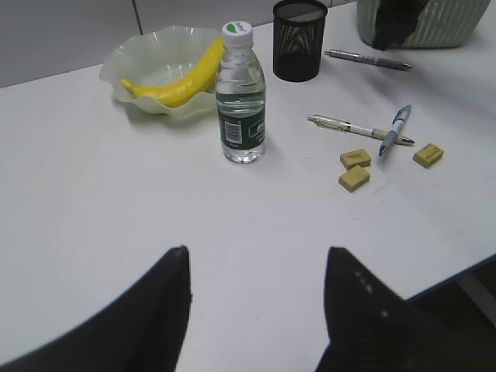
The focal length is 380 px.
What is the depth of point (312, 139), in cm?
51.9
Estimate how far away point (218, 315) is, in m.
0.356
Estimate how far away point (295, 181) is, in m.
0.468
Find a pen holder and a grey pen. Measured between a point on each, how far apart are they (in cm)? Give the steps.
Pen holder: pixel (298, 43), depth ≈ 56.9 cm
Grey pen: pixel (368, 59), depth ≈ 64.8 cm
Gap in the image plane ≈ 12.8 cm
Depth gap = 64.8 − 56.9 = 7.9 cm
Total distance = √(gap in the image plane² + depth gap²) = √(12.8² + 7.9²) = 15.0 cm
